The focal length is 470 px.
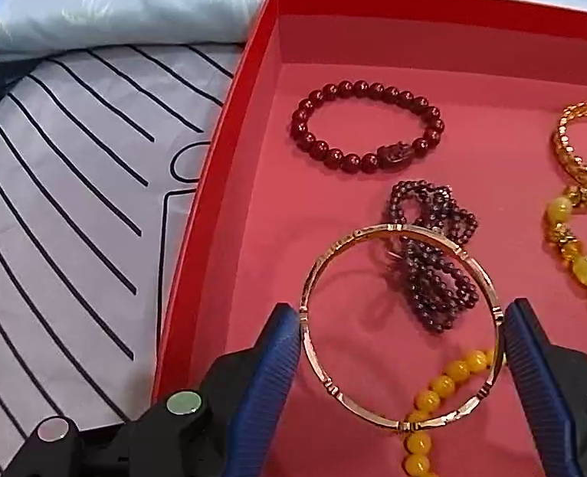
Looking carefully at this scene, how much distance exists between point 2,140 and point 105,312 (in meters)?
0.133

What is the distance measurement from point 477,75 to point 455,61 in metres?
0.014

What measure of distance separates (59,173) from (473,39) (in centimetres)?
21.6

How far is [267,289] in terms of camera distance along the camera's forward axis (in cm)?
17.1

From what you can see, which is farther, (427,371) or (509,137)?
(509,137)

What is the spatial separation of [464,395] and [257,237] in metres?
0.096

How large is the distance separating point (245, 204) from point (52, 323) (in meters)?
0.094

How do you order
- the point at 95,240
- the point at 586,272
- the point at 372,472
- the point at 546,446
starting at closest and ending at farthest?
1. the point at 546,446
2. the point at 372,472
3. the point at 586,272
4. the point at 95,240

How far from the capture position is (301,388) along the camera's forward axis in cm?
15.1

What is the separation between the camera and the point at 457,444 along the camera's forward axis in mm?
135

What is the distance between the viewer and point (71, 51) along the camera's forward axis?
10.34 inches

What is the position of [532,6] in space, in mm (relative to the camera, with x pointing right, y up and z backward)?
(111, 111, -184)

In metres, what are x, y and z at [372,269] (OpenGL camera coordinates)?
(0.029, -0.012, -0.172)

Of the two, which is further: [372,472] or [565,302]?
[565,302]

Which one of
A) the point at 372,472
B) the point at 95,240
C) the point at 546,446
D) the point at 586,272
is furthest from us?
the point at 95,240

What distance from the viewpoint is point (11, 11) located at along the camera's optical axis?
0.236 metres

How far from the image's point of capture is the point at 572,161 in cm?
18.1

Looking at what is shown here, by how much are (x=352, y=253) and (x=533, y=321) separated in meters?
0.086

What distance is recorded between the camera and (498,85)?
217mm

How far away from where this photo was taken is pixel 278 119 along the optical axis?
0.215 meters

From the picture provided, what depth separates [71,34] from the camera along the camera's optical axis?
0.773 ft

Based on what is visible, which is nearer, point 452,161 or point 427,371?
point 427,371

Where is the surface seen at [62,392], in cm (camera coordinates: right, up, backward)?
(-8.9, -5.8, -15.5)
